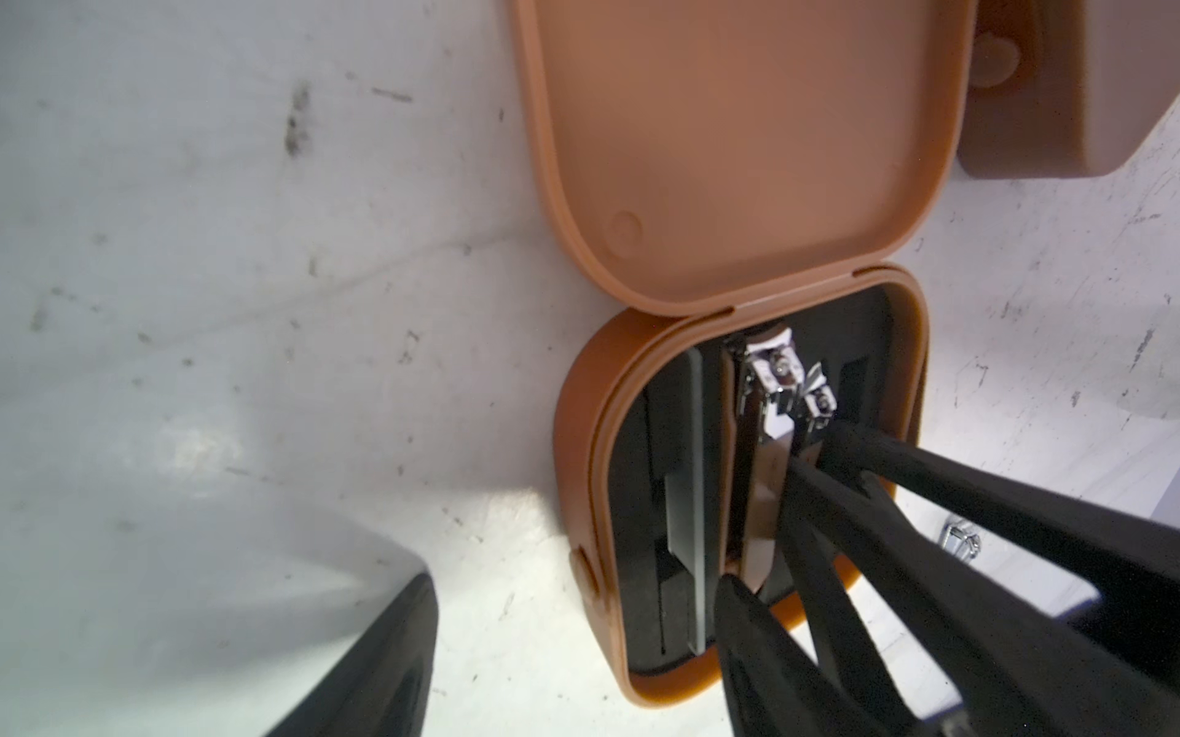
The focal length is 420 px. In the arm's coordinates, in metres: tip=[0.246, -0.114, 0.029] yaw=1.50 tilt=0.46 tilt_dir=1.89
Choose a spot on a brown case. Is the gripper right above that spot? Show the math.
Brown case: pixel (743, 136)
Where the gripper would land: (578, 591)
Offset right in the picture ≈ 0.037 m
Offset up in the picture ≈ 0.093 m
Picture right, in the arm's axes = (cos(yaw), sin(yaw)) = (cos(1.50), sin(1.50)) = (0.071, 0.997)
Picture up, in the arm's axes = (-sin(yaw), cos(yaw)) = (-0.997, 0.071)
Move = offset right · picture right + offset up · picture up = 0.037 · (0.071, 0.997) + 0.093 · (-0.997, 0.071) = (-0.090, 0.043) m
Goal = tip + move = (0.246, -0.114) + (-0.090, 0.043) = (0.156, -0.071) m
Length of the move = √((-0.090)² + 0.043²) = 0.100 m
Lined up (within 0.02 m)? 0.100 ≥ 0.02, so no
